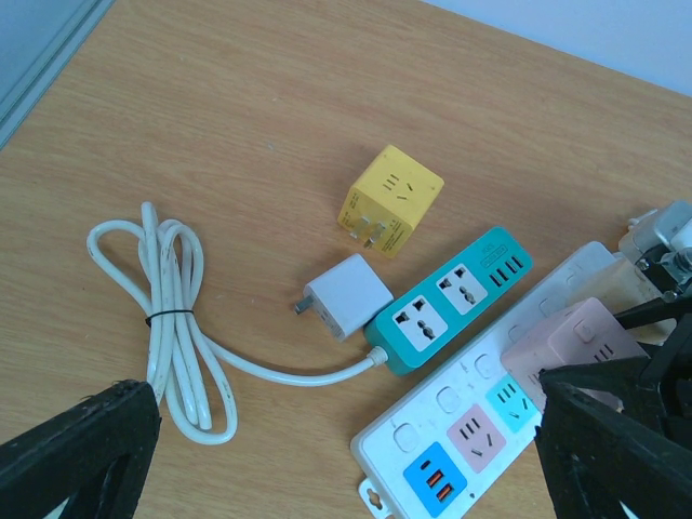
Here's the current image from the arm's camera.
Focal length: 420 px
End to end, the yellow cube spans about 8.0 cm.
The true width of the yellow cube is 5.7 cm.
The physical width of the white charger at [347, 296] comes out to 5.4 cm.
